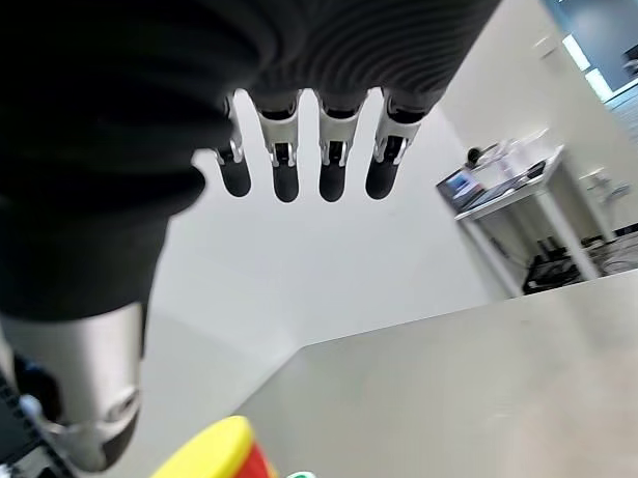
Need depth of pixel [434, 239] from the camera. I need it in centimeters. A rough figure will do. 139
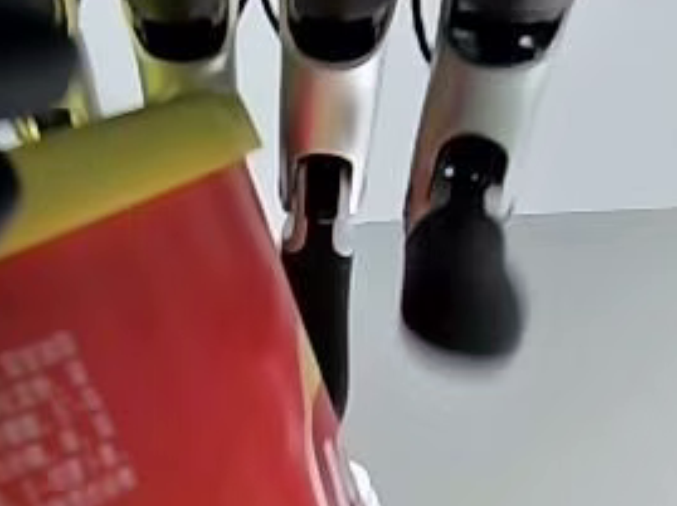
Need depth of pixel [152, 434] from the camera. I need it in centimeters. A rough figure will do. 7
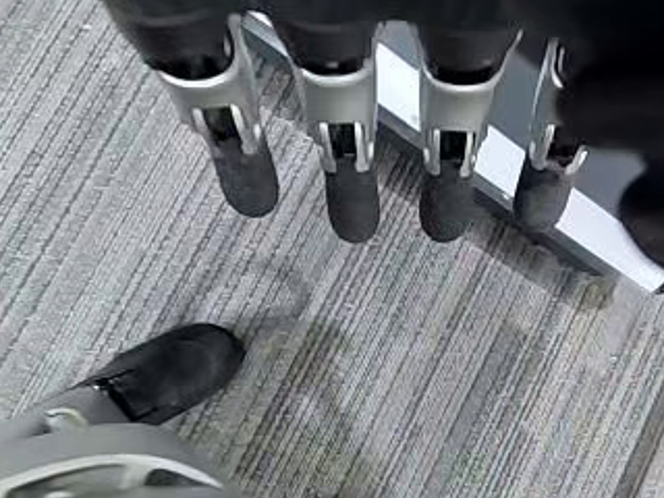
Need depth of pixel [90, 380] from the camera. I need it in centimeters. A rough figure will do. 53
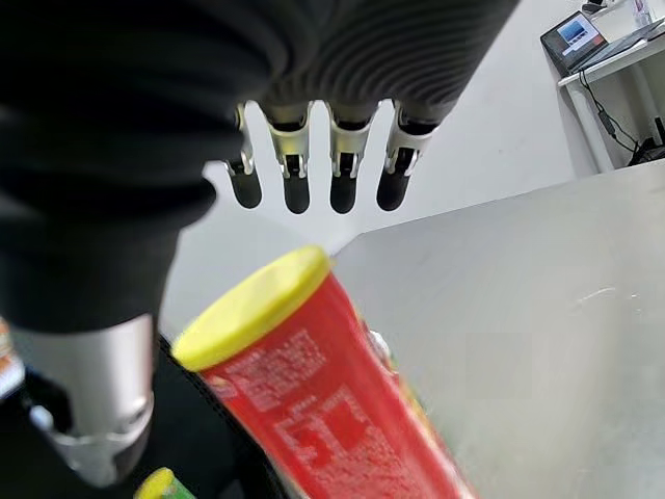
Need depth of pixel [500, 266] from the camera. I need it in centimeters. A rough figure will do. 38
